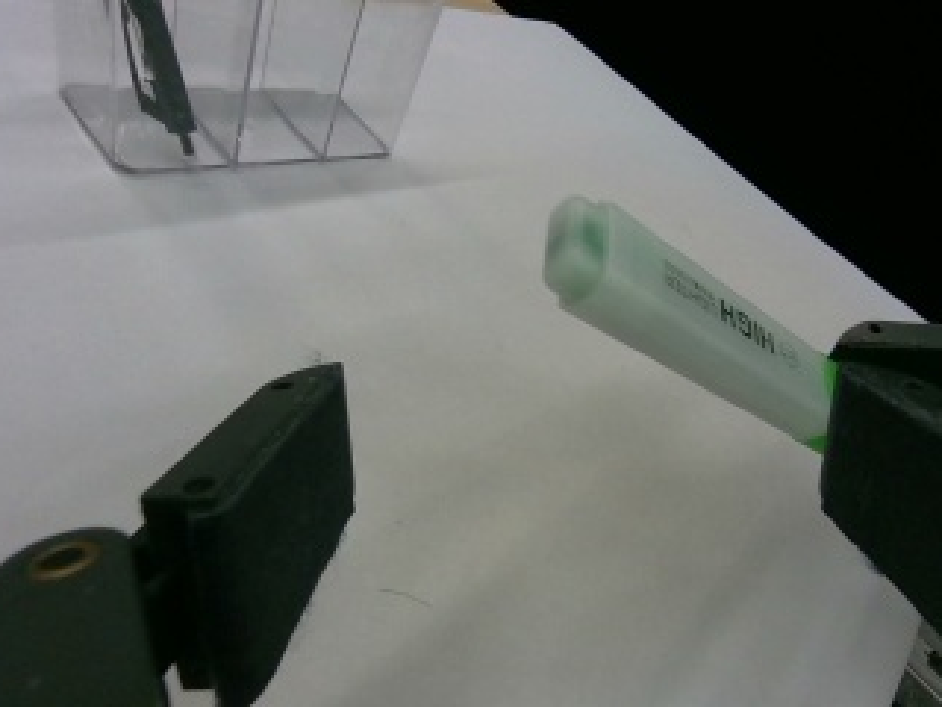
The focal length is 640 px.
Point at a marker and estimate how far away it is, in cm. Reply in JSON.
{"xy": [631, 287], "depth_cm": 12.7}
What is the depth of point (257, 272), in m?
0.229
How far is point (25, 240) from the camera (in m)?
0.196
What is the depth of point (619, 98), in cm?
54.8
